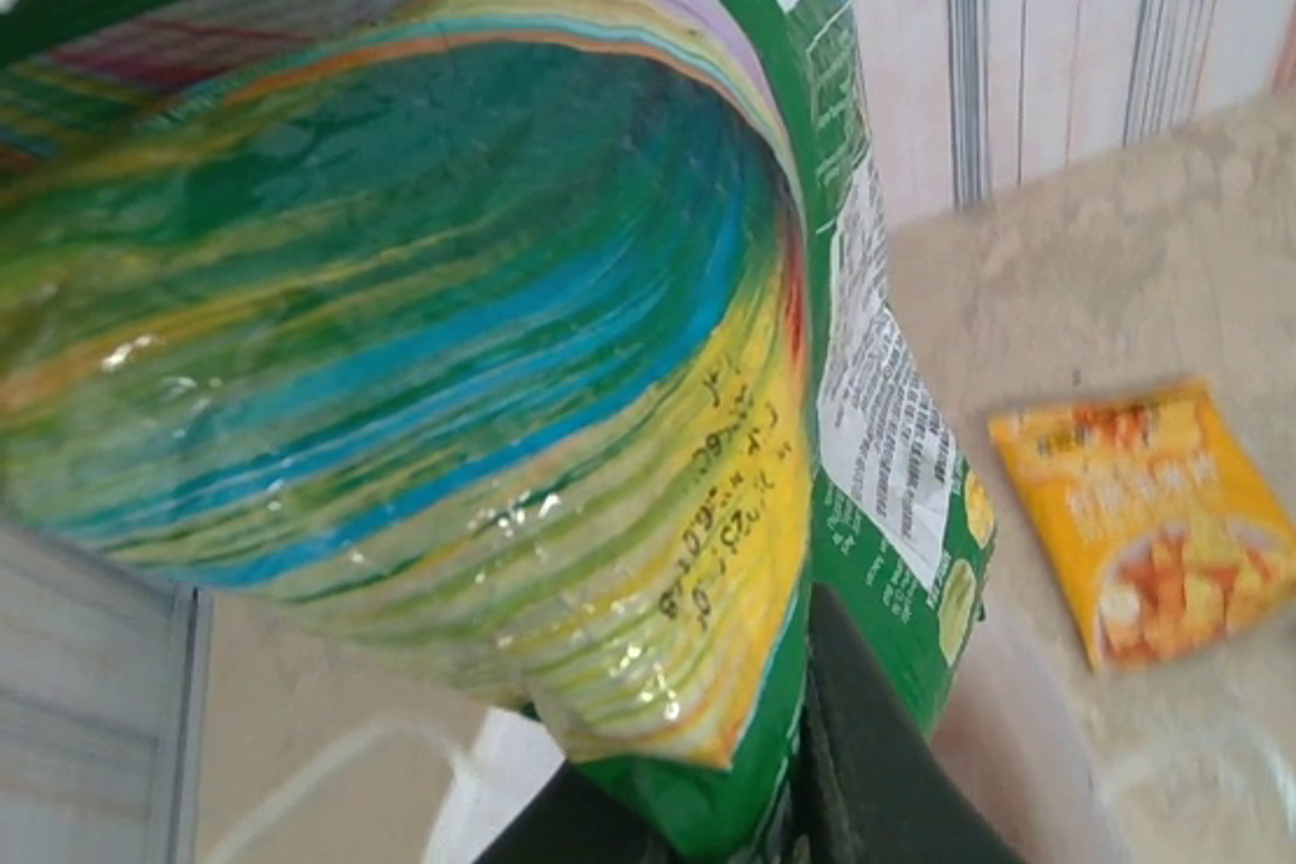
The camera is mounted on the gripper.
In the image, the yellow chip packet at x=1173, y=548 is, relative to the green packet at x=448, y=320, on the right.
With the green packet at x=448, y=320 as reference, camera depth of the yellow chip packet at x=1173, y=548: farther.
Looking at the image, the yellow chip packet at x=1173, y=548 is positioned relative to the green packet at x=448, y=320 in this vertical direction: down.
